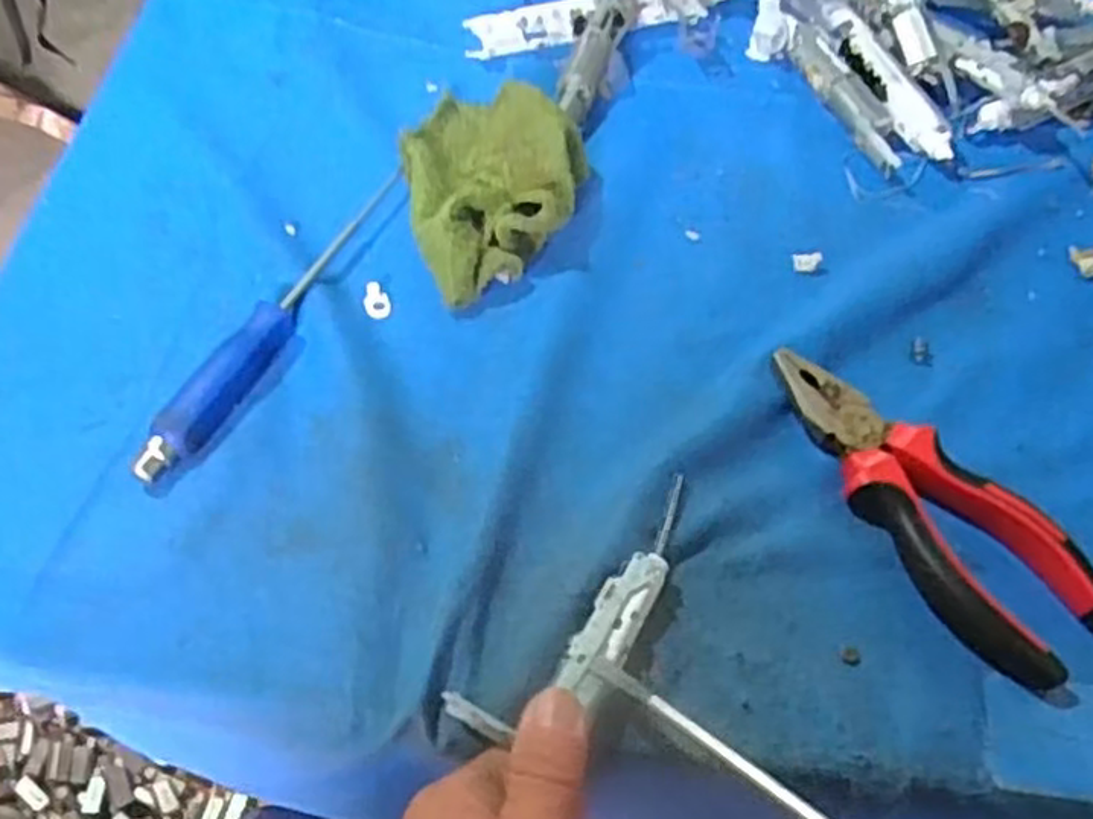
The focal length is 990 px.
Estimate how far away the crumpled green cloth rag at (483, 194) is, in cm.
46.9
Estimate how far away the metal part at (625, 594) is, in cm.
36.3
